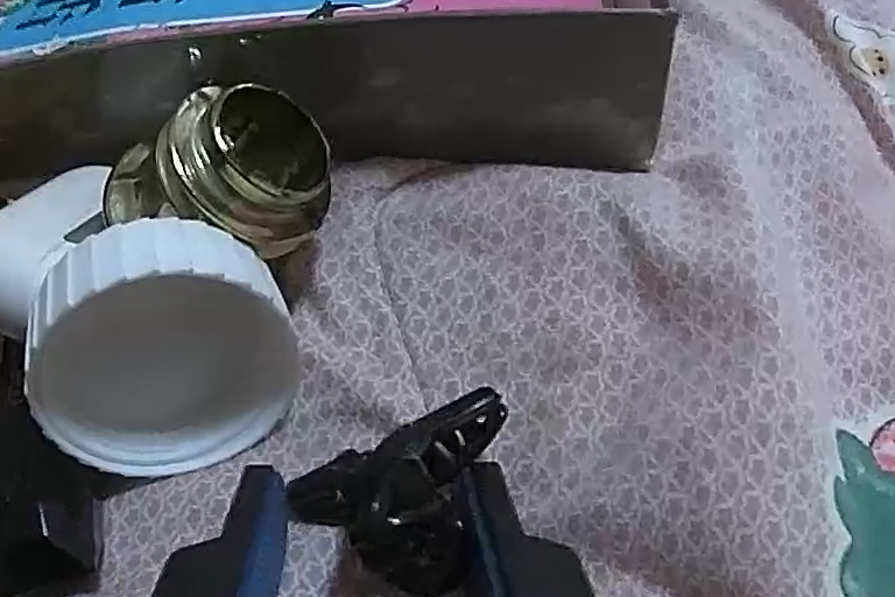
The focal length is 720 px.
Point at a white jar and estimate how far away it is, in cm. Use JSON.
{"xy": [150, 362], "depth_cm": 12.2}
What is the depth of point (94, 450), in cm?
12.7
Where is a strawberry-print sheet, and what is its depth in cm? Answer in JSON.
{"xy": [791, 303], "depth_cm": 11.8}
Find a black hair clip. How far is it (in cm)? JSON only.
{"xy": [401, 513], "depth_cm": 11.0}
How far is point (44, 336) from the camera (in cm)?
10.7
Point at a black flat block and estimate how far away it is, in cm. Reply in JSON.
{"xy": [40, 513], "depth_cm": 11.5}
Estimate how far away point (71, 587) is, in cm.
11.8
